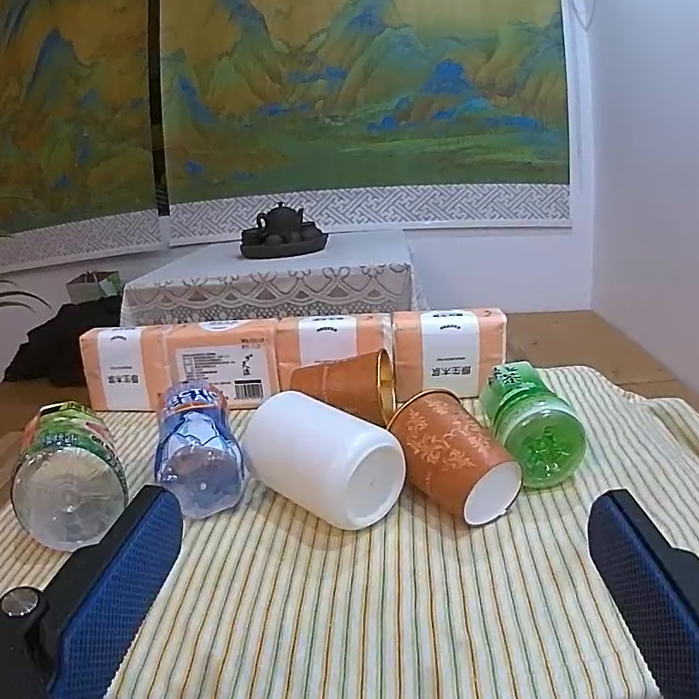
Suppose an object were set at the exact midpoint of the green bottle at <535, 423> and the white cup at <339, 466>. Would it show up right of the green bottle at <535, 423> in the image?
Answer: no
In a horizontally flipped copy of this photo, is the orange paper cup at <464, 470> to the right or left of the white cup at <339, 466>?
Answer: left
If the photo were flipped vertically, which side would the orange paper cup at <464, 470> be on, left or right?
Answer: right
